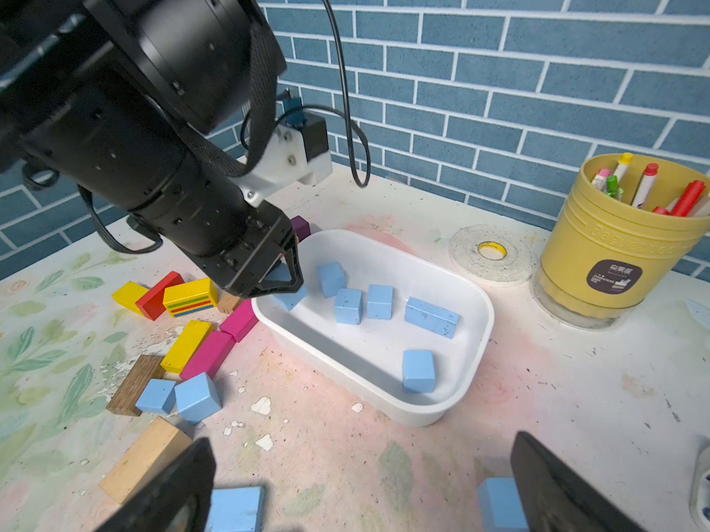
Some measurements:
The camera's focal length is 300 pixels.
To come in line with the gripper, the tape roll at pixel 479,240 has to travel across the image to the left.
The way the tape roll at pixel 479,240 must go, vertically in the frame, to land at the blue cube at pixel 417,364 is down.
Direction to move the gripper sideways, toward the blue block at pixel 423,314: right.
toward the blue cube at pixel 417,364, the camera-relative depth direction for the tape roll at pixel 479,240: closer
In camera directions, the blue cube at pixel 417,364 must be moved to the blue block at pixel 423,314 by 1.7 cm right, 4.2 cm up and 5.0 cm forward.
